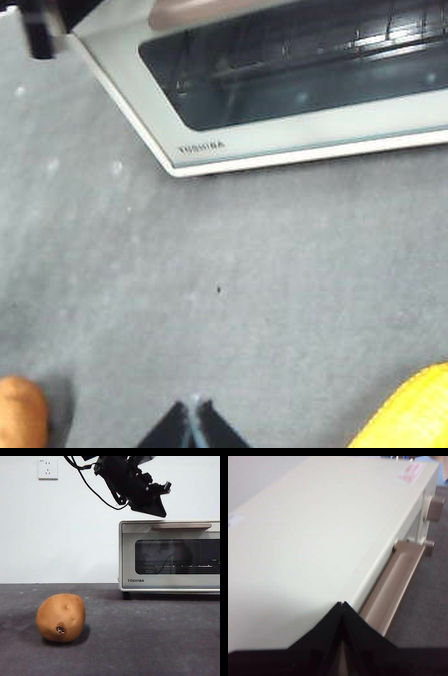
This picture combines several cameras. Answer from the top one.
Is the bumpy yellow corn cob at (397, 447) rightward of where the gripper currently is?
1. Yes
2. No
1. Yes

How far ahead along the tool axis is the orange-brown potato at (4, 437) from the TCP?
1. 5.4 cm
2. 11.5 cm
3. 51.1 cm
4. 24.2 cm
4. 24.2 cm

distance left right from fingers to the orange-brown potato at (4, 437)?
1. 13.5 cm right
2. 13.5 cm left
2. 13.5 cm left

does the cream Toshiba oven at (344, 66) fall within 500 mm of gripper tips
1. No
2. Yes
2. Yes

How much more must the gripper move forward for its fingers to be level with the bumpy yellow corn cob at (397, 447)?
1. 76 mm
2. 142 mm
2. 142 mm

